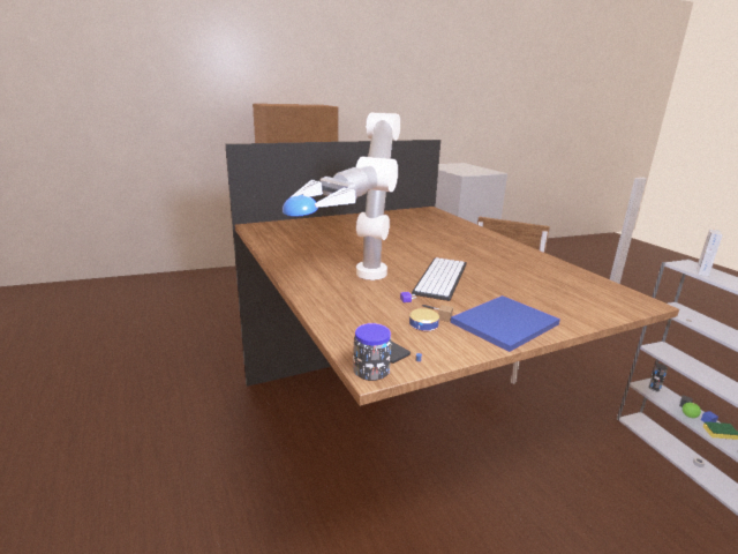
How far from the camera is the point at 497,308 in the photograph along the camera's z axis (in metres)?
1.411

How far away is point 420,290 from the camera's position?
1.537 meters

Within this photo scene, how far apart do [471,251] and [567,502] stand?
112.1 cm

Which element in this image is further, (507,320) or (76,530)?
(76,530)

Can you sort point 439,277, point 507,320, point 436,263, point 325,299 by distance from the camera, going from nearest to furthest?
point 507,320 < point 325,299 < point 439,277 < point 436,263

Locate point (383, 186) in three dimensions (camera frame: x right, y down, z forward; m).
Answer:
(0.039, -0.243, 1.235)

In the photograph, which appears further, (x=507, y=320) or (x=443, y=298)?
(x=443, y=298)

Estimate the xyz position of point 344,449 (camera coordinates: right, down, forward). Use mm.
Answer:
(-116, 808, 2161)

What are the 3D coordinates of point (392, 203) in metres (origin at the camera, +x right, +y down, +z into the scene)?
(0.132, -0.409, 2.575)

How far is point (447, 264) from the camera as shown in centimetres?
176.1

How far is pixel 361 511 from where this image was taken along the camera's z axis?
184.7cm

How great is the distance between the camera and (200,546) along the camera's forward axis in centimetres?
168.9

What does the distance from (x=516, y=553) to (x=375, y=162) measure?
150.1 centimetres

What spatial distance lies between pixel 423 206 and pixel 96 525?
2126 mm

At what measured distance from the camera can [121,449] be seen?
211.9cm

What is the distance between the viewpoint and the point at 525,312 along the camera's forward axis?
1.394 metres

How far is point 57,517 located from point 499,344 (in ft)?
5.943

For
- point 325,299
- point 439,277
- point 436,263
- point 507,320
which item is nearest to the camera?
point 507,320

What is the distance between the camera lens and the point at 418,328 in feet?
4.282

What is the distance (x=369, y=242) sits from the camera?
5.288 ft

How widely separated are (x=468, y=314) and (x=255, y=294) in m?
1.371

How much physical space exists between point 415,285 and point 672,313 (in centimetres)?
83.1

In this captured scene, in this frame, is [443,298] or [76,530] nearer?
[443,298]
